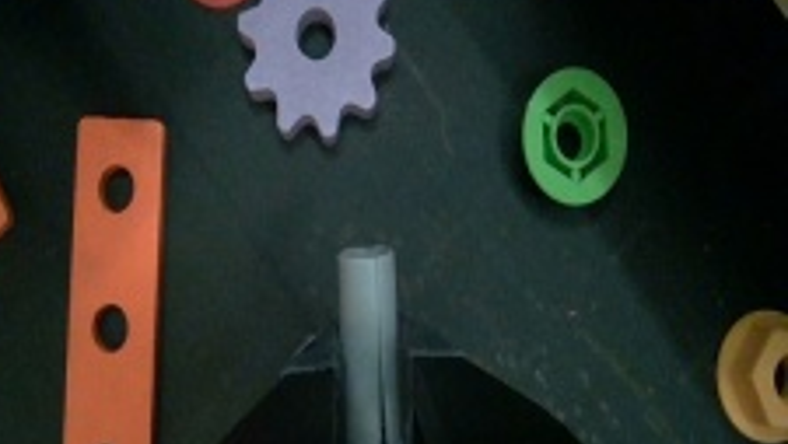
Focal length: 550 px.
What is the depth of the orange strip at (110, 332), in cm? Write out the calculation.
Physical span ≈ 3.0 cm
Edge pixels: (72, 331), (156, 335)
Apparent span = √((156 - 72)² + (335 - 331)²) = 84 px
Distance = focal length · physical span / apparent span = 550 · 3.0 / 84 = 19.6 cm
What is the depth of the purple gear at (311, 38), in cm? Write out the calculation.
Physical span ≈ 4.5 cm
Edge pixels: (252, 46), (384, 30)
Apparent span = √((384 - 252)² + (46 - 30)²) = 133 px
Distance = focal length · physical span / apparent span = 550 · 4.5 / 133 = 18.6 cm
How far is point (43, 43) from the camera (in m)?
0.198
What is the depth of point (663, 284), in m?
0.189
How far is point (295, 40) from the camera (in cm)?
18.8
